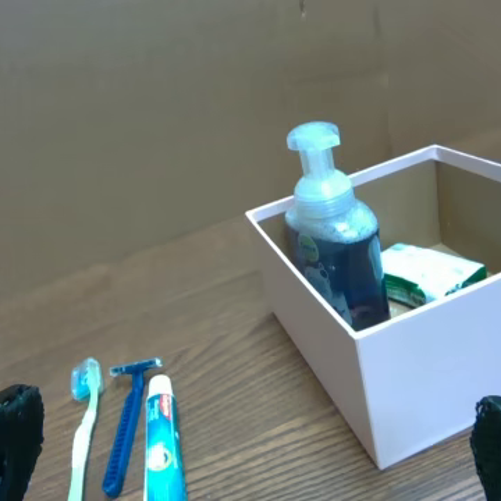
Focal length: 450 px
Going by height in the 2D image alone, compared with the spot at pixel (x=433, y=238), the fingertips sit lower.
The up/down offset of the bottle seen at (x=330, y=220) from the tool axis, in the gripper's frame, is 0.04 metres down.
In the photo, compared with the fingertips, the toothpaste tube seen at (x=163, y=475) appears lower.
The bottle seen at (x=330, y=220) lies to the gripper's right.
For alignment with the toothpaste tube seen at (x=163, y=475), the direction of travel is left.
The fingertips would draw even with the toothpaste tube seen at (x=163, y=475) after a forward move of 0.11 metres.
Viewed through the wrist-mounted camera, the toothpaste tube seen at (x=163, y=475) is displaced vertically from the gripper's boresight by 0.17 metres down.
